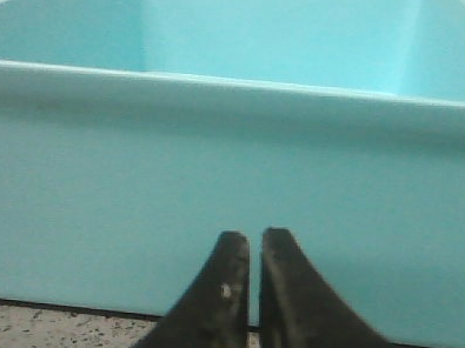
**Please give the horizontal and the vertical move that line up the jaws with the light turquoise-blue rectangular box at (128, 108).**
3.8 cm left / 1.6 cm up.

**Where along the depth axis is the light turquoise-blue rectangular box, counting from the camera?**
Approx. 18.1 cm.

